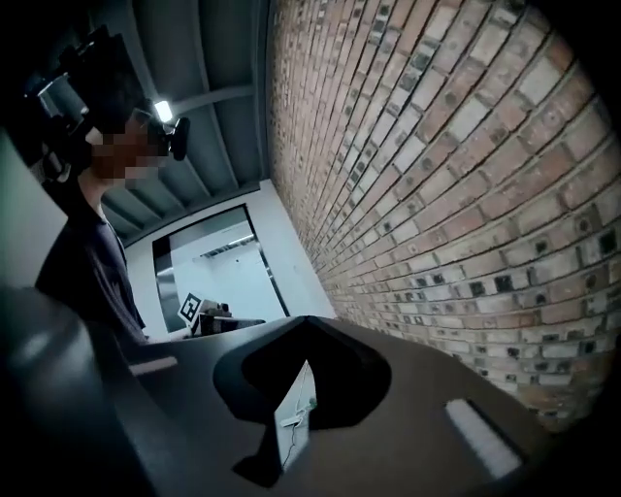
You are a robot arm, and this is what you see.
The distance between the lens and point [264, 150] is 1709 millimetres.
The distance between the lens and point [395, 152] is 371 millimetres.
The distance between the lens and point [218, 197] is 2074 millimetres.
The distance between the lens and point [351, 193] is 647 millimetres.
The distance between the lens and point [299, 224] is 1648 millimetres.
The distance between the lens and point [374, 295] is 771 millimetres.
